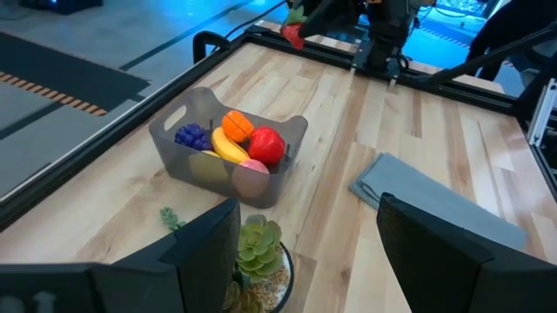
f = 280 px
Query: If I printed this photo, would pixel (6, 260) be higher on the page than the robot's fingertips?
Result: No.
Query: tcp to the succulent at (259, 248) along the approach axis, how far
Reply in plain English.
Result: For the fingertips to be even with the succulent at (259, 248), the arm must advance 5.2 in.
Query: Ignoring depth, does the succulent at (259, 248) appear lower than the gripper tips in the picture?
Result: Yes.
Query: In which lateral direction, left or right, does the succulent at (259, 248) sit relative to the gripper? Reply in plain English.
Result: Compared with the jaws, the succulent at (259, 248) is off to the left.
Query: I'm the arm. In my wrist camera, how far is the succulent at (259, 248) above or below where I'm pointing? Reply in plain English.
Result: Measured in the wrist cam image, the succulent at (259, 248)'s vertical distance from the end effector's aim line is 4.7 in down.
